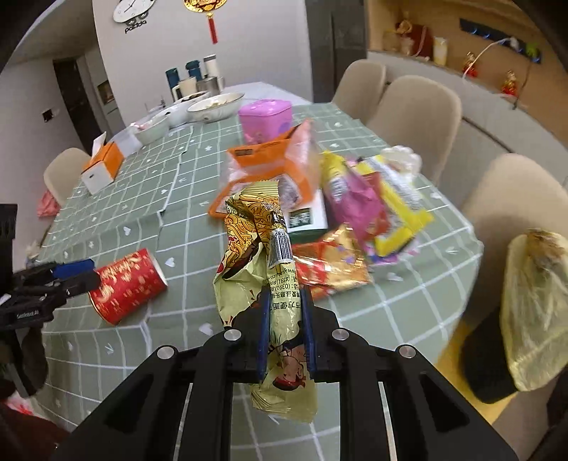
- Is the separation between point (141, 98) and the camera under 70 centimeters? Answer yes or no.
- No.
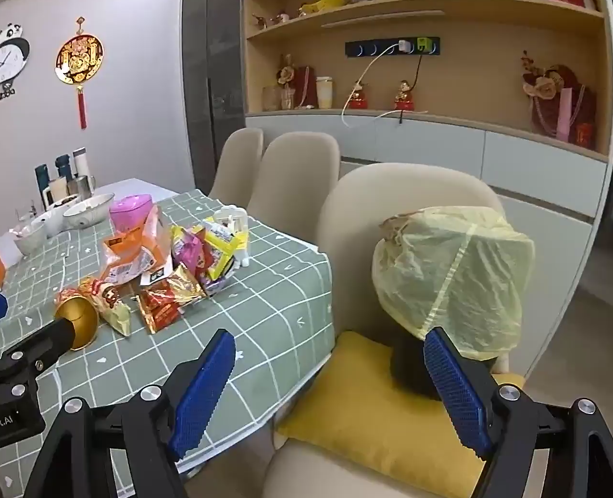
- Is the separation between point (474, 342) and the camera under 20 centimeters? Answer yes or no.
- No.
